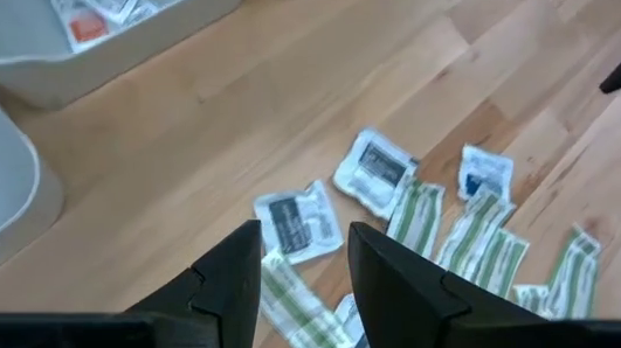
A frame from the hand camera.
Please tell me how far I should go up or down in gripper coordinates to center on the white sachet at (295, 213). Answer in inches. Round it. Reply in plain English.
The TCP, moving up or down in the tool frame to center on the white sachet at (295, 213), needs to go 2 inches down.

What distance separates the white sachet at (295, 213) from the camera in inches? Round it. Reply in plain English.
Measured from the camera, the white sachet at (295, 213) is 10 inches away.

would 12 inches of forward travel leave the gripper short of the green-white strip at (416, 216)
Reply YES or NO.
NO

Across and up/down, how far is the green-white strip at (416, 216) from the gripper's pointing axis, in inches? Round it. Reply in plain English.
Aligning the claw with the green-white strip at (416, 216) in the end effector's frame takes 4 inches to the right and 3 inches down.

